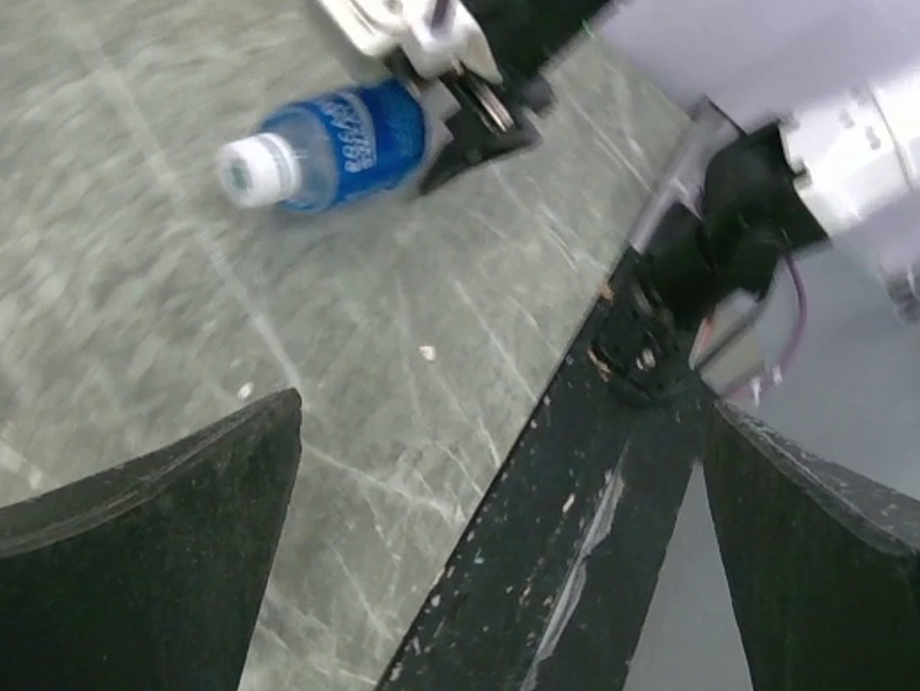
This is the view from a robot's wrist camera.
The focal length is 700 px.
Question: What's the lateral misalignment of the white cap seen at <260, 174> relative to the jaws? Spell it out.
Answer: Eleven centimetres left.

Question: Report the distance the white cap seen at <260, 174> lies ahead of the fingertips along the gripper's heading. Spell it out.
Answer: Sixteen centimetres.

